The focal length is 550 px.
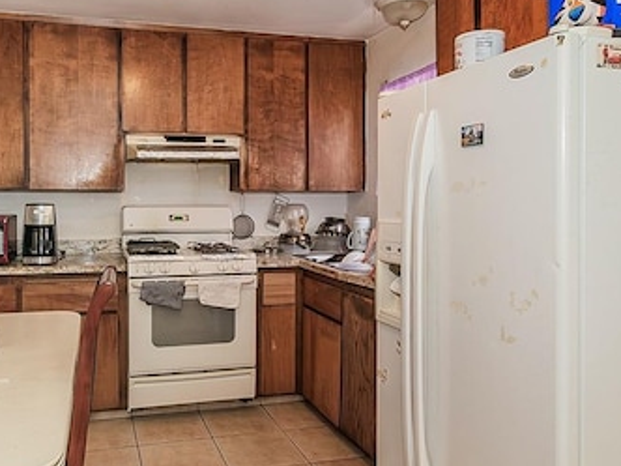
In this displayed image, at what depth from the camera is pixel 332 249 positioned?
12.5ft

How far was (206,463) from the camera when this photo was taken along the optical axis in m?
2.66

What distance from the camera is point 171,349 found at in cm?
310

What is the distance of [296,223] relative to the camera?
3.95m

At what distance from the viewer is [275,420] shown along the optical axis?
3.24 m

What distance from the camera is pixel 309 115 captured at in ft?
12.4

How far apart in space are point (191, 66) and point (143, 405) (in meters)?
2.10

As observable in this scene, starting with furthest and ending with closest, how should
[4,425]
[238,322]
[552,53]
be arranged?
[238,322], [552,53], [4,425]

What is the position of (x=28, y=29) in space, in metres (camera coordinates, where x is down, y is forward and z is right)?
(-1.24, 3.05, -1.71)

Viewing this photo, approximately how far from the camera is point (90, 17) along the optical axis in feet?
10.3

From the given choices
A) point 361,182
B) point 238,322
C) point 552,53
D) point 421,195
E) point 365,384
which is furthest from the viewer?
point 361,182

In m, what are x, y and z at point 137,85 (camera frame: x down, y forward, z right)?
(-0.94, 3.30, -1.10)

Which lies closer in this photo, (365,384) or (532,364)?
(532,364)

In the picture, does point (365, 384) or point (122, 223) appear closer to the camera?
point (365, 384)

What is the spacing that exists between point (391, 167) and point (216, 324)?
1655 mm

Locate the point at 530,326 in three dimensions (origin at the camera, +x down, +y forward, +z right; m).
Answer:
(0.22, 1.42, 0.51)

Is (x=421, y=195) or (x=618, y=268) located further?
(x=421, y=195)

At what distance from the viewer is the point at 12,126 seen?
305 cm

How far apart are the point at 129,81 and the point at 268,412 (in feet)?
7.29

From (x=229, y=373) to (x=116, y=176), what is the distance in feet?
4.60

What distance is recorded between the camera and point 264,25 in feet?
11.4

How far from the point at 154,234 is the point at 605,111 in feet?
9.23

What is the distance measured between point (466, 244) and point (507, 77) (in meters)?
0.45
